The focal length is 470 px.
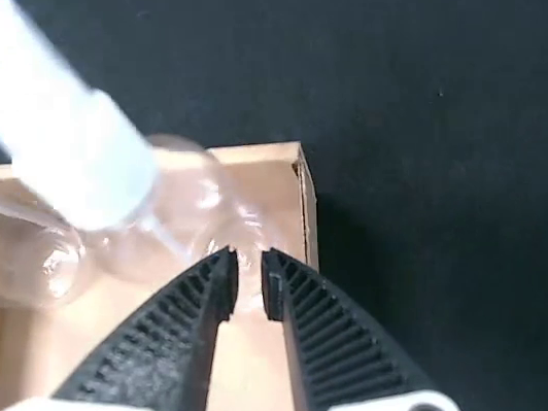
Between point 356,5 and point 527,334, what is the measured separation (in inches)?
6.48

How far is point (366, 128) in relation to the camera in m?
0.210

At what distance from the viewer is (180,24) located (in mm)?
251

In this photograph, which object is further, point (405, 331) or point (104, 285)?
point (104, 285)

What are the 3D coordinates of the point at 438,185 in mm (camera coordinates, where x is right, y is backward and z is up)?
(69, -195, 8)

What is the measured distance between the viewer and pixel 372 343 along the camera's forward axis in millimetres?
96

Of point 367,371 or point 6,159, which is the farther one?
point 6,159

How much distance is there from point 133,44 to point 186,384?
8.45 inches

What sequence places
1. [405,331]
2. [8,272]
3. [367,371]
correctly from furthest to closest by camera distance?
[8,272] > [405,331] > [367,371]

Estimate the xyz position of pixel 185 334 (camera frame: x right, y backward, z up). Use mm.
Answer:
(-19, -99, -27)

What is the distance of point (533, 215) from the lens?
183 millimetres

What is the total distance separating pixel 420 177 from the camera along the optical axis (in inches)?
7.79

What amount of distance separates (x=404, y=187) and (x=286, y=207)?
51mm

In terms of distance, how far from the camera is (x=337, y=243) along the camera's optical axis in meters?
0.198

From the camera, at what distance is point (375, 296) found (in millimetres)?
189

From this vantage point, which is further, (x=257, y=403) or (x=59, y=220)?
(x=59, y=220)

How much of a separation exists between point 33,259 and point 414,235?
0.580 feet

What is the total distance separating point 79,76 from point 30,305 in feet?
0.405

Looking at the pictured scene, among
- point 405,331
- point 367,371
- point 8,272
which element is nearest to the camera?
point 367,371

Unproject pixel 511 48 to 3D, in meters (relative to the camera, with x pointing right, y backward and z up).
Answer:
(0.104, -0.204, 0.069)

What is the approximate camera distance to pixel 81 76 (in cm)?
25.7

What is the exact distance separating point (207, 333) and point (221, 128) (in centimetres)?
13.9

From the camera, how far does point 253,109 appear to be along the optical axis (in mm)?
226
